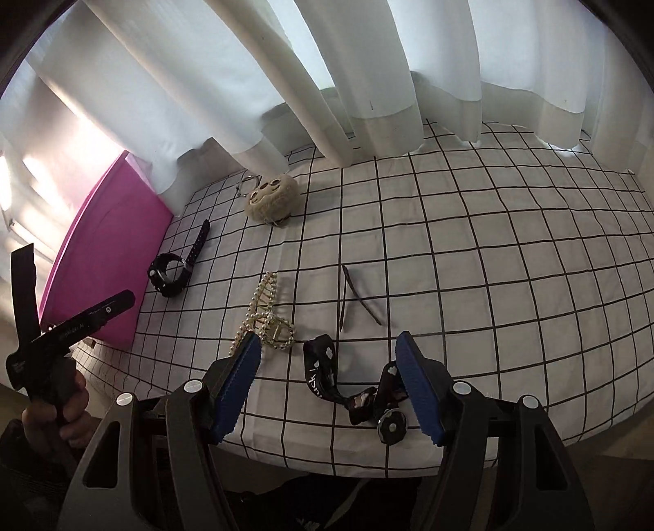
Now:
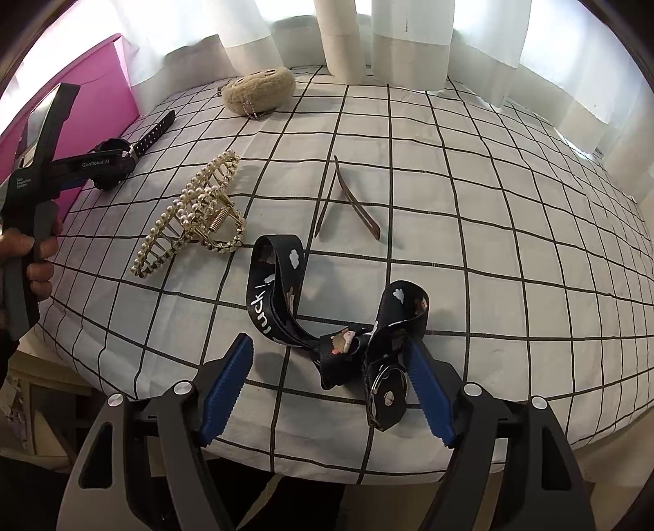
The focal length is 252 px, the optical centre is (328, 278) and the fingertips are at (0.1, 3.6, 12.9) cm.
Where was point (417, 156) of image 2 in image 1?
[405, 241]
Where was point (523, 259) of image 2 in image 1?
[495, 309]
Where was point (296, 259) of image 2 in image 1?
[330, 353]
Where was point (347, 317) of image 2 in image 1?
[367, 380]
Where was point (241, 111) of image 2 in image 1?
[264, 222]
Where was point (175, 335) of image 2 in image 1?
[265, 404]
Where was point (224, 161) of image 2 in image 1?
[267, 281]
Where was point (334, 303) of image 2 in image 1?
[358, 372]
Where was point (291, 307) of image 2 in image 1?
[332, 380]
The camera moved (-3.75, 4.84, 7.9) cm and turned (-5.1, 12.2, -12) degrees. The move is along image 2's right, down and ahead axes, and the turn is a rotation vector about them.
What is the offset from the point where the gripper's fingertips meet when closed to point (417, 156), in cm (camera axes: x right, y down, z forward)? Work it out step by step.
Match in image 1: (405, 241)
Lens distortion: too large to triangulate
Estimated depth: about 17.5 cm
Right of the camera: about 7.1 cm
Down from the camera: about -9.8 cm
Offset = (right, down, depth) - fingertips = (7.1, -9.8, 17.5) - (0.1, 3.6, 12.9) = (7.0, -13.4, 4.6) cm
Is that point where the fingertips would close? no
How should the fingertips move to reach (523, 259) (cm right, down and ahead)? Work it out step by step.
Match in image 1: (495, 309)
Lens distortion: too large to triangulate
Estimated depth: about 13.5 cm
Right of the camera: about 13.5 cm
Down from the camera: about -1.4 cm
Offset = (right, down, depth) - fingertips = (13.5, -1.4, 13.5) - (0.1, 3.6, 12.9) = (13.4, -5.0, 0.6) cm
Is that point where the fingertips would close? no
